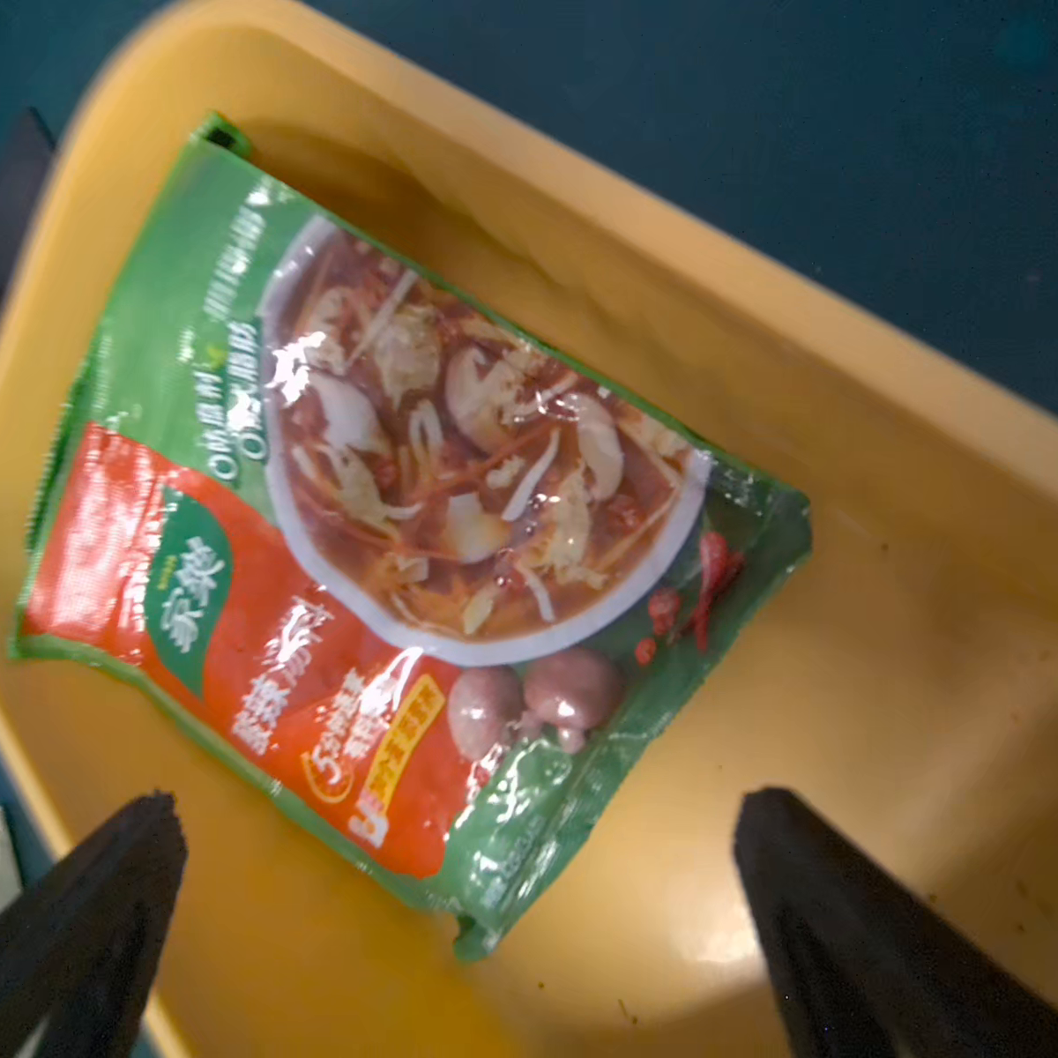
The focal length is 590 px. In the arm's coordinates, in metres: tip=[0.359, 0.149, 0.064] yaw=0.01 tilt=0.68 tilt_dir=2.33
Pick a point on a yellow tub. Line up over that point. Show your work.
Yellow tub: pixel (1004, 681)
Spot straight below the gripper: (511, 771)
Error right in the image: about 0.083 m
Error up in the image: about 0.020 m
Image right, in the arm's axes = (cos(yaw), sin(yaw)) = (cos(0.01), sin(0.01)) = (1.000, 0.010)
Image up, in the arm's axes = (-sin(yaw), cos(yaw)) = (-0.010, 1.000)
Move = error right * image right + error up * image up = 0.083 * (1.000, 0.010) + 0.020 * (-0.010, 1.000) = (0.083, 0.021) m
New position = tip + move = (0.359, 0.149) + (0.083, 0.021) = (0.442, 0.170) m
Distance to move = sqrt(0.083^2 + 0.021^2) = 0.086 m
Already lined up (within 0.02 m)? 0.086 >= 0.02, so no
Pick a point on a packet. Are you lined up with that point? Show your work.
Packet: pixel (405, 556)
Spot straight below the gripper: (511, 771)
Error right in the image: about -0.021 m
Error up in the image: about 0.039 m
Image right, in the arm's axes = (cos(yaw), sin(yaw)) = (cos(0.01), sin(0.01)) = (1.000, 0.010)
Image up, in the arm's axes = (-sin(yaw), cos(yaw)) = (-0.010, 1.000)
Move = error right * image right + error up * image up = -0.021 * (1.000, 0.010) + 0.039 * (-0.010, 1.000) = (-0.021, 0.039) m
New position = tip + move = (0.359, 0.149) + (-0.021, 0.039) = (0.338, 0.188) m
Distance to move = sqrt((-0.021)^2 + 0.039^2) = 0.044 m
Lined up (within 0.02 m)? 0.044 >= 0.02, so no
